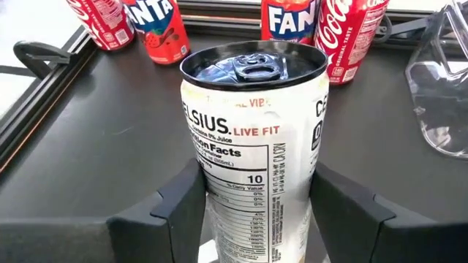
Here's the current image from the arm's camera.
If this image were shown on a transparent display and viewed from its back, is the dark-topped can at pixel (254, 90) to the right or left of the red soda can at pixel (110, 25)? Answer: left
If the red soda can at pixel (110, 25) were knocked straight sideways toward the closer of the photo's left and right edges, which edge would it head for, right or left? Answer: left
If you pan a magnifier upward starting at the photo's bottom edge, which of the red soda can at pixel (110, 25) or the dark-topped can at pixel (254, 90) does it pass over first? Answer: the dark-topped can
